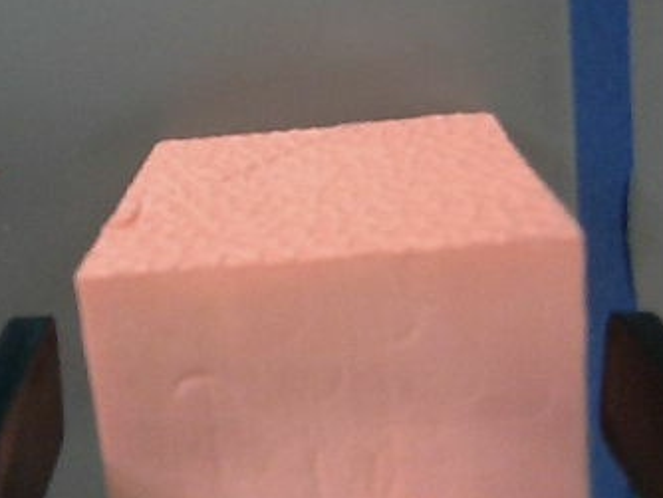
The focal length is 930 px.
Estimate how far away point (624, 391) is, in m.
0.137
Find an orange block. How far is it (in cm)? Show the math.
Pixel: (336, 316)
Edge pixels: (90, 367), (582, 353)
Apparent size = √((582 - 90)² + (367 - 353)²) = 492 px
Physical size ≈ 5.8 cm
Depth = focal length × physical size / apparent size = 930 × 5.8 / 492 = 11.0 cm
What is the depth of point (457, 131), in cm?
15.5
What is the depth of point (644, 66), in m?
0.159
